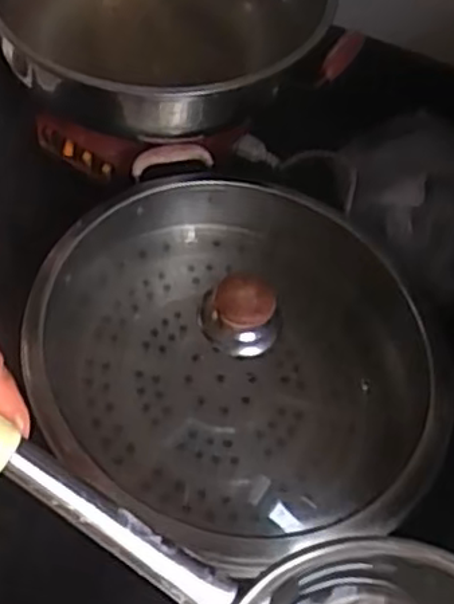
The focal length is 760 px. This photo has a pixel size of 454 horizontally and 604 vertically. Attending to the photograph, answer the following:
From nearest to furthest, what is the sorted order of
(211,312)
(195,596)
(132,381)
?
(195,596) → (211,312) → (132,381)

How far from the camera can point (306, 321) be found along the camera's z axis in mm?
831

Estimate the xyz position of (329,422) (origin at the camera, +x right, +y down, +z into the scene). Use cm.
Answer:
(8.6, 10.1, 70.7)

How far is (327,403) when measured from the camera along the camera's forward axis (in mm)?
718

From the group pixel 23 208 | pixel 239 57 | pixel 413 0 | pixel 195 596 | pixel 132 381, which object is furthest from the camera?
pixel 413 0

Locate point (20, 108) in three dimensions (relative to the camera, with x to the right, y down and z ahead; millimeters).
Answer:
(-249, -235, 877)

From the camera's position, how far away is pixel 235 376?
714 millimetres

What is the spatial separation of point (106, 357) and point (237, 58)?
33.6 centimetres

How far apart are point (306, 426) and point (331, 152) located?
270 millimetres

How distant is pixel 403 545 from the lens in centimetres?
36.8

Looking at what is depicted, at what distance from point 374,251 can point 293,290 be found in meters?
0.112

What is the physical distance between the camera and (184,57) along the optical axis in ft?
2.516

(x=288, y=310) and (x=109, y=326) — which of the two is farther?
(x=288, y=310)

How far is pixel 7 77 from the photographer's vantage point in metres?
0.875

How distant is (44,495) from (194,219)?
457 mm

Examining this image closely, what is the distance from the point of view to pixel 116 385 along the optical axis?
0.683 m

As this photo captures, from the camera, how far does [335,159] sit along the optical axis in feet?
2.547

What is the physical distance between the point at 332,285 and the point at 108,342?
9.37 inches

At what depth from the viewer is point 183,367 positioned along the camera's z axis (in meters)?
0.705

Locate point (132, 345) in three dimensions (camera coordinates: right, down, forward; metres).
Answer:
(-0.088, 0.039, 0.708)

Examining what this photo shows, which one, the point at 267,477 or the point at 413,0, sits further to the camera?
the point at 413,0

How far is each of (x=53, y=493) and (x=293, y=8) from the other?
592 millimetres

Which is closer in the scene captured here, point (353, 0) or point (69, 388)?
point (69, 388)
